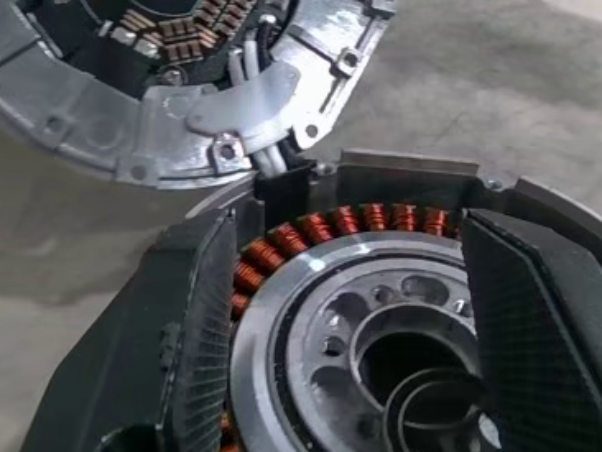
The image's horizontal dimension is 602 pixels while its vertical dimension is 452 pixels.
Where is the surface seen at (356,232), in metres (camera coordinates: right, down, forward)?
(0.011, 0.001, 0.129)

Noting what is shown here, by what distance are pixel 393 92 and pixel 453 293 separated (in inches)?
4.88

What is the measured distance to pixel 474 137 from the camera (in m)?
0.214

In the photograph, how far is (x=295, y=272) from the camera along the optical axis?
4.68 inches

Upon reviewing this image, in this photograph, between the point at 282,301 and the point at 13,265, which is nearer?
the point at 282,301

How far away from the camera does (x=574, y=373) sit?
6.5cm

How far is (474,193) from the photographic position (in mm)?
150

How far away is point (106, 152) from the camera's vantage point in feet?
0.395

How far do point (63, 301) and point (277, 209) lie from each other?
0.055 metres

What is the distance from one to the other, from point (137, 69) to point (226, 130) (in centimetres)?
2.1

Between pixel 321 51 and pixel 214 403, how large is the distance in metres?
0.077

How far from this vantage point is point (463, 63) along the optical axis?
0.247m

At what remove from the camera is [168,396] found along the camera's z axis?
64 mm

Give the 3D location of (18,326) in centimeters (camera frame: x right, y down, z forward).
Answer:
(-6.2, 2.2, 14.4)

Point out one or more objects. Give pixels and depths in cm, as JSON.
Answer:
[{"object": "motor housing", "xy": [382, 347], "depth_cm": 11.4}]

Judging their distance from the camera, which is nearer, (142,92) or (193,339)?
(193,339)

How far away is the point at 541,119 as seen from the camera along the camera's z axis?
0.226m

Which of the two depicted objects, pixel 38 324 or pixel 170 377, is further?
pixel 38 324
